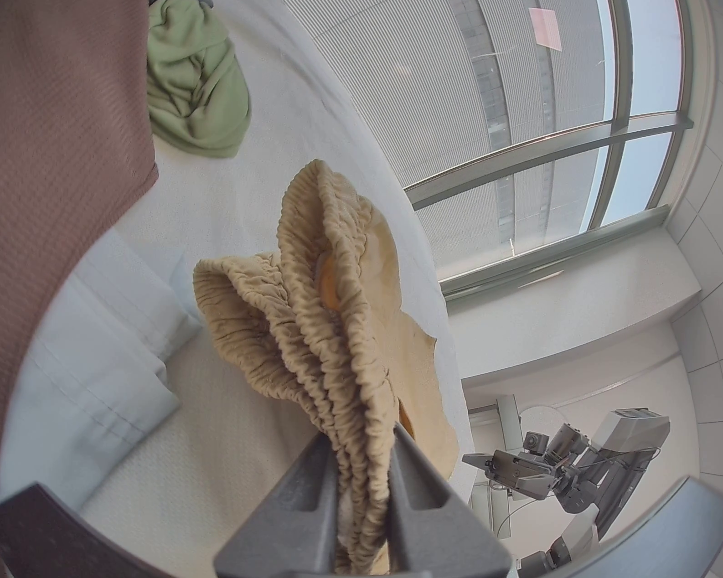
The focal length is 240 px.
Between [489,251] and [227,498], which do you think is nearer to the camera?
[227,498]

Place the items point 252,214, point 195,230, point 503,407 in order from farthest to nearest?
point 503,407, point 252,214, point 195,230

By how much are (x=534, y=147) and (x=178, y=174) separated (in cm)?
174.0

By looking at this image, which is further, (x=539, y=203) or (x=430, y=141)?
(x=539, y=203)

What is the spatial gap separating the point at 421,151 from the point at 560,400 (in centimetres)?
267.4

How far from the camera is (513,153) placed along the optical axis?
117.9 centimetres

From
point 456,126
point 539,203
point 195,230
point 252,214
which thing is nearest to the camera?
point 195,230

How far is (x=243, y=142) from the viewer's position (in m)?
0.163

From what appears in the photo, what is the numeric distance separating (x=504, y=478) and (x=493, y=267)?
1.956 metres

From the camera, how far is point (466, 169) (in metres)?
1.306

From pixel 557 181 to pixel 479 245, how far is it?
0.799m

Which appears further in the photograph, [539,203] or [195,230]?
[539,203]

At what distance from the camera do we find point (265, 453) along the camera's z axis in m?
0.105

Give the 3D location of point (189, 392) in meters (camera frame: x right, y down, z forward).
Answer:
(-0.077, 0.046, 0.085)

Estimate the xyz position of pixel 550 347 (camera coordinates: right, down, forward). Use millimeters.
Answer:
(1584, 470, 1618)

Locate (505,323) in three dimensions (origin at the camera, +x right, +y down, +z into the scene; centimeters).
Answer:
(126.7, 29.4, 188.0)

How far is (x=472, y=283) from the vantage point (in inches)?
79.98

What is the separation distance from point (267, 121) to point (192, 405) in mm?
249

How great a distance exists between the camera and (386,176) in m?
0.802

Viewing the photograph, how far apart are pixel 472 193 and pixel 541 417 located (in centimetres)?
231.1

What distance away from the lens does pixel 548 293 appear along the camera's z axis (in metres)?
1.765

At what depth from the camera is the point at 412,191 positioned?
4.713 feet

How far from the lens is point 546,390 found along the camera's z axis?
1971 millimetres
